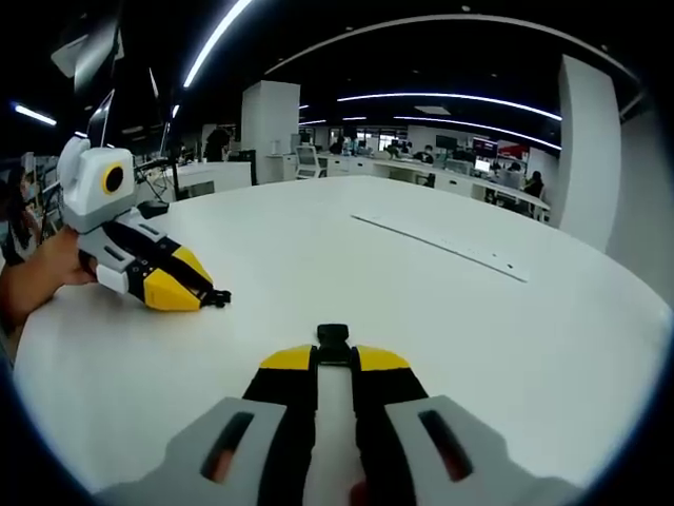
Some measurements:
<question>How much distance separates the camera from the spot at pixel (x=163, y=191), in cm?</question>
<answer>138.8 centimetres</answer>
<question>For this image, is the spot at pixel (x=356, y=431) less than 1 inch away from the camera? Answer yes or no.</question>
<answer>No</answer>
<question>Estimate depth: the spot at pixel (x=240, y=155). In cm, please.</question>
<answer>402.9 centimetres</answer>
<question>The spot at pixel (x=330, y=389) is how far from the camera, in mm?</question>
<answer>104 millimetres</answer>
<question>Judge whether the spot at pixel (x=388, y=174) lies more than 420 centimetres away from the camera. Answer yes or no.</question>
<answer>No</answer>
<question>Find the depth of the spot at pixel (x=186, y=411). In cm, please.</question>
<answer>7.6 centimetres</answer>
